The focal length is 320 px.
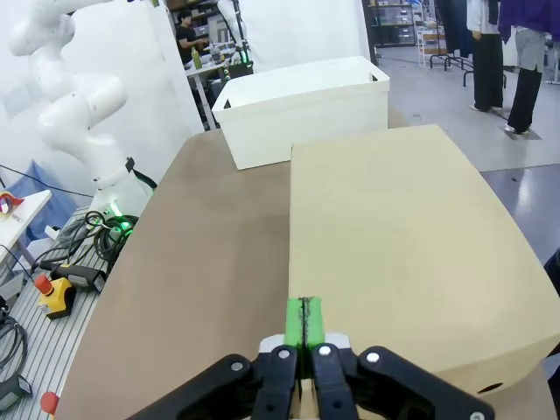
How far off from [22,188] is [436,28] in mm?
5096

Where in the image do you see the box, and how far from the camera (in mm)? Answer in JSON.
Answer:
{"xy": [402, 236], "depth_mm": 263}

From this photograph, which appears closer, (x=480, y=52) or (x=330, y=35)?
(x=330, y=35)

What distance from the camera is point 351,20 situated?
6.304 feet

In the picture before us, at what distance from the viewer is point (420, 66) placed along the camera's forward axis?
4.13 meters

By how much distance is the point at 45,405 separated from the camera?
0.32 meters

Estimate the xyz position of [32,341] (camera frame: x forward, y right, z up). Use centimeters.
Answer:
(55.6, -59.6, -29.7)

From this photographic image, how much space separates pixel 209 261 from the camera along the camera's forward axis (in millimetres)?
473

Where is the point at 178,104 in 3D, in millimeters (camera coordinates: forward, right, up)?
(1865, -645, 730)

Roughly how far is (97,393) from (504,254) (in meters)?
0.48

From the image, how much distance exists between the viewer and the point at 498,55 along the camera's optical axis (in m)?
2.17

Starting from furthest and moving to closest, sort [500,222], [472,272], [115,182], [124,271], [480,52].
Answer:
[480,52]
[115,182]
[124,271]
[500,222]
[472,272]

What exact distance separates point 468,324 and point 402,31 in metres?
5.48

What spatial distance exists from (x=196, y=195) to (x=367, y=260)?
1.512 ft

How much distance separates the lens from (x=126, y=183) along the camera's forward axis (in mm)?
780

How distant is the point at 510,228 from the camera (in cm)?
23.3

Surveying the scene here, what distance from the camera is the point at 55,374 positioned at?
0.48 m

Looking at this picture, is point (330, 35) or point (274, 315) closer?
point (274, 315)
